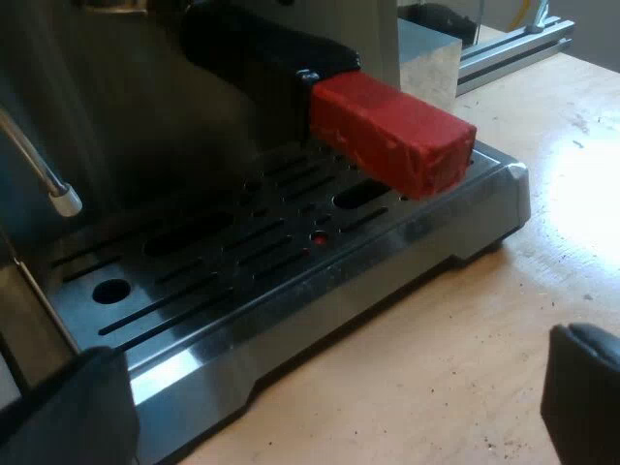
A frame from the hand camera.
**Measure how far the red block near x=392, y=136 and the aluminium rail near x=513, y=44 are from each other.**
Around 53.6 centimeters, point to point.

**Could you check if the wooden table near x=465, y=349 is closer to the camera than 60 centimeters? Reply YES or NO.**
YES

**What's the distance from my viewpoint to point x=90, y=238?**
33.2 centimeters or so.

**If I'm looking through this camera, how far away is point x=131, y=430?**
That's 11.9 centimeters.

